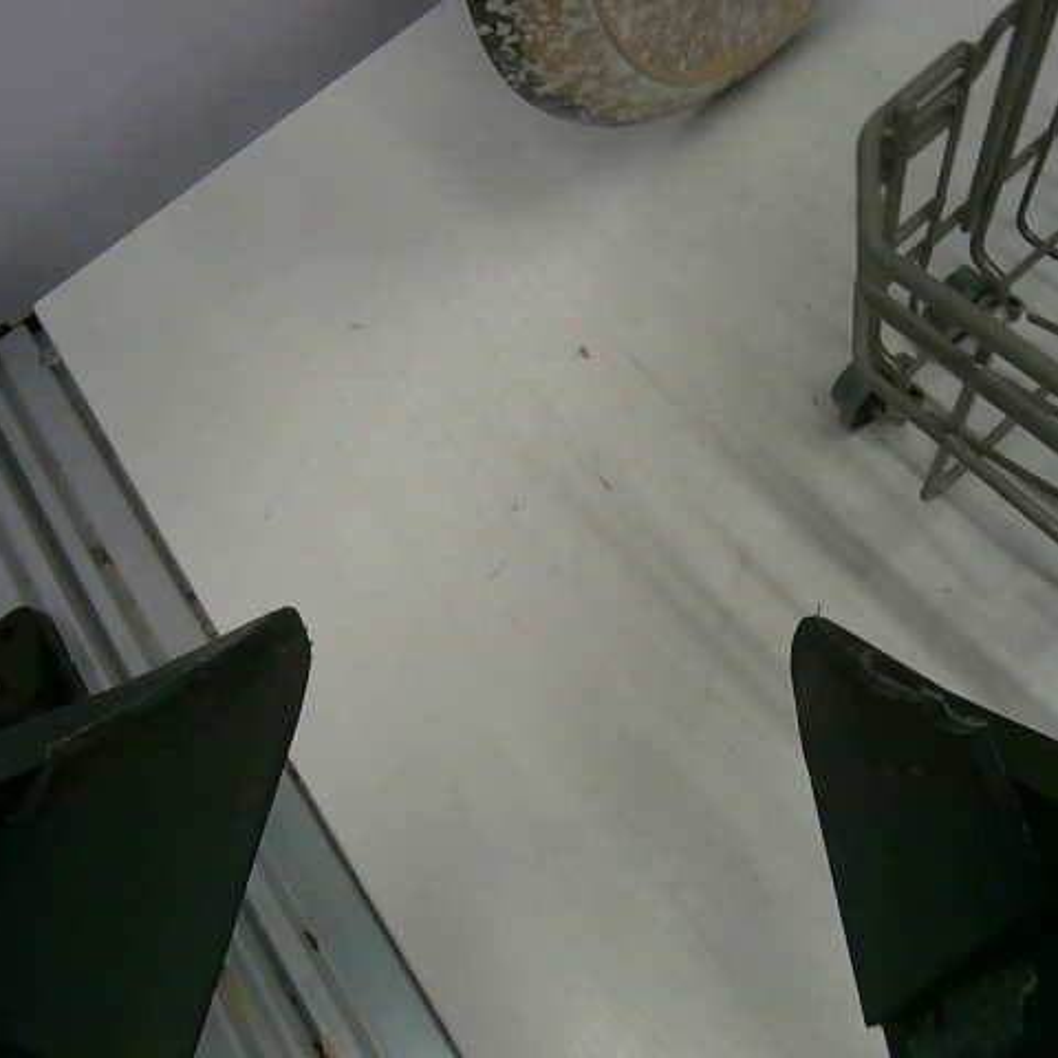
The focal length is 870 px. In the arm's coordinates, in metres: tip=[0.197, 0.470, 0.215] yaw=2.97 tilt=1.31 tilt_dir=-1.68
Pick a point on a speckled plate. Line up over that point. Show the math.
Speckled plate: at (589, 60)
Going straight down, the gripper lands at: (675, 791)
Gap right in the image ≈ -0.008 m
Gap up in the image ≈ 0.235 m
Image right, in the arm's axes = (cos(yaw), sin(yaw)) = (cos(2.97), sin(2.97)) = (-0.985, 0.171)
Image up, in the arm's axes = (-sin(yaw), cos(yaw)) = (-0.171, -0.985)
Move = gap right × image right + gap up × image up = -0.008 × (-0.985, 0.171) + 0.235 × (-0.171, -0.985) = (-0.032, -0.233) m
Target = tip + move = (0.197, 0.470) + (-0.032, -0.233) = (0.165, 0.237) m
Distance to move = √((-0.032)² + (-0.233)²) = 0.235 m
Lined up before the move (within 0.02 m)? 0.235 ≥ 0.02, so no
